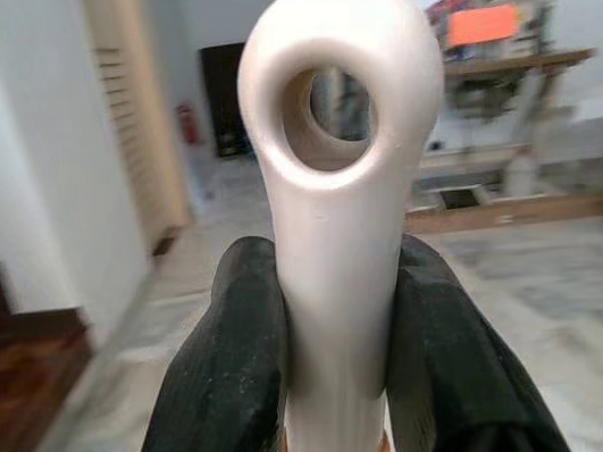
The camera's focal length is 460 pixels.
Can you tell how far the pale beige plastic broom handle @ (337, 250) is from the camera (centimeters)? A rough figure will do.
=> 7
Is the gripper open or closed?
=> The gripper is closed around a pale handle with a hole in its end.
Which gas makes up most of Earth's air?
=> Nitrogen
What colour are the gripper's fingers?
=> The gripper's fingers are black.
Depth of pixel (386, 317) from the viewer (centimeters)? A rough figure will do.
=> 8
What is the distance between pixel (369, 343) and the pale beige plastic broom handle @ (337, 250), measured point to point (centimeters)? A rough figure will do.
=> 2
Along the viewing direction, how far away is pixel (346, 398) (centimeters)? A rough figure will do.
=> 8
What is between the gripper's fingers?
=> A pale plastic handle with a round hole is between the black fingers.
